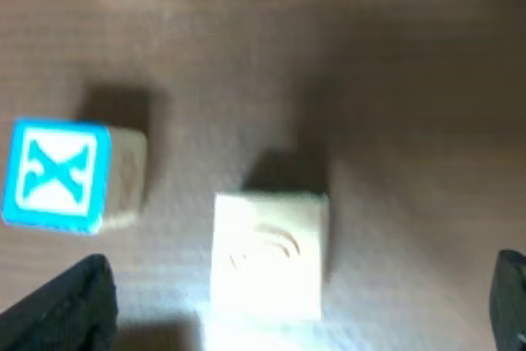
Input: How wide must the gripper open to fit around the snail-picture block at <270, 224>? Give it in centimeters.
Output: Approximately 3.1 cm.
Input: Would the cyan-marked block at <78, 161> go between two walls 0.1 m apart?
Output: Yes.
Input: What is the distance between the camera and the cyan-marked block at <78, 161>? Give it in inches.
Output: The cyan-marked block at <78, 161> sits about 6.0 in away.
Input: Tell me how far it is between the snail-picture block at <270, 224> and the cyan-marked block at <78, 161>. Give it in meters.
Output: 0.058 m
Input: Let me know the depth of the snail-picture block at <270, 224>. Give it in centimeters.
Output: Depth: 14.8 cm.
